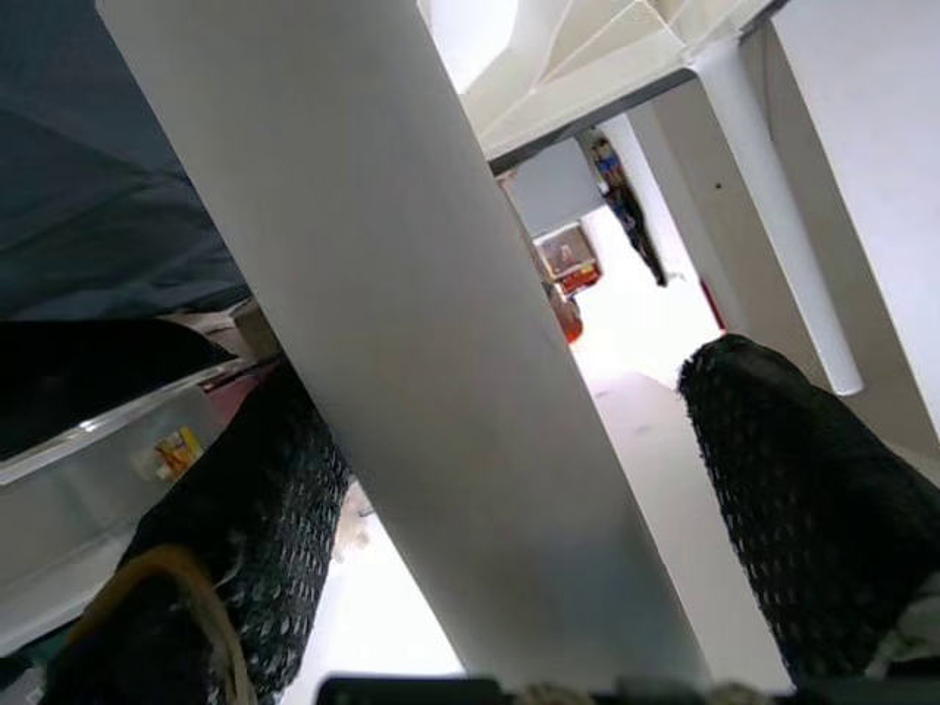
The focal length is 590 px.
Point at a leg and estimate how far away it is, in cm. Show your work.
Location: (398, 338)
Opposite edges: (310, 391), (532, 269)
Size in pixels = √((532 - 310)² + (391 - 269)²) = 253 px
Actual size ≈ 3.3 cm
Distance from the camera = focal length · actual size / size in pixels = 590 · 3.3 / 253 = 7.7 cm
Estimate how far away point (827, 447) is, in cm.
6.7
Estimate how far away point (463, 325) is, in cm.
7.0
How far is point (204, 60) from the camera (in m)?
0.067
